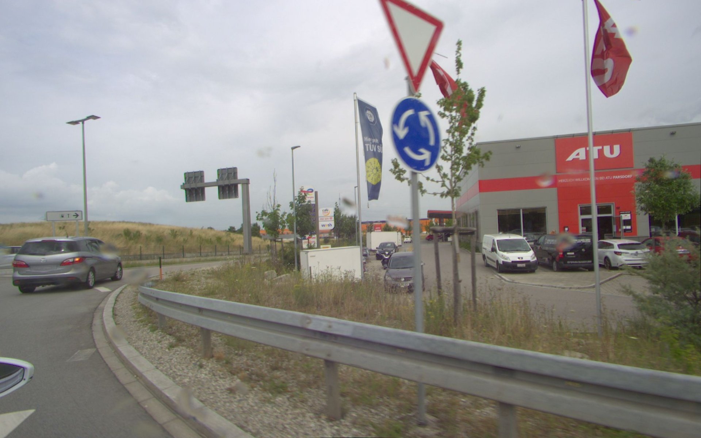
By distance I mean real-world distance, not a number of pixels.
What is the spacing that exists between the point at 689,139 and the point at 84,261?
3812 cm

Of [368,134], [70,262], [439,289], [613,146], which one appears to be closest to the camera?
[368,134]

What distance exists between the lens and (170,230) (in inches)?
2365

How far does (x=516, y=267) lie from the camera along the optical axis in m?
18.0

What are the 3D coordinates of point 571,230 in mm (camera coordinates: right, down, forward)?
(17719, 402, 28736)

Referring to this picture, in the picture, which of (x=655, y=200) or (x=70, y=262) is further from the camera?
(x=655, y=200)

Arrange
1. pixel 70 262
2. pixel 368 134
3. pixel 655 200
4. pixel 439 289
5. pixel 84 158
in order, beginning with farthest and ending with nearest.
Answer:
pixel 84 158 → pixel 655 200 → pixel 70 262 → pixel 439 289 → pixel 368 134

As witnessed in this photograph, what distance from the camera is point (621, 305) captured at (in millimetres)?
11560

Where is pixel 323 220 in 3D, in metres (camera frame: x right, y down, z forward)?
(-2.45, -0.43, 31.80)

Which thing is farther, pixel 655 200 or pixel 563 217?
pixel 563 217

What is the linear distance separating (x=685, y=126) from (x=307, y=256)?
30915 millimetres

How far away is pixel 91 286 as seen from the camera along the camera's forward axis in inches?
451

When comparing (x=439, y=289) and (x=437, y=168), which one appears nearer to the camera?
(x=437, y=168)

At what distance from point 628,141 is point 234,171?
34415 mm

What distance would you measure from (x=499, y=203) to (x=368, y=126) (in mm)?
29864

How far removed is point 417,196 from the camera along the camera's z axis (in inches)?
405

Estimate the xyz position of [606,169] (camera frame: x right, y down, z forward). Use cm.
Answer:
(2019, -427, 2825)

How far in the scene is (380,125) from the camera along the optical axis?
110 inches

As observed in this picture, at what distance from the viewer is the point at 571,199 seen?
28775 millimetres

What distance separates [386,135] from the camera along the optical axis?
2.49m

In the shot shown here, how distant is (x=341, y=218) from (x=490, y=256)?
881 inches

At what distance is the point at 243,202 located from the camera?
3509cm

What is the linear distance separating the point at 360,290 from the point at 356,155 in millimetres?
6063
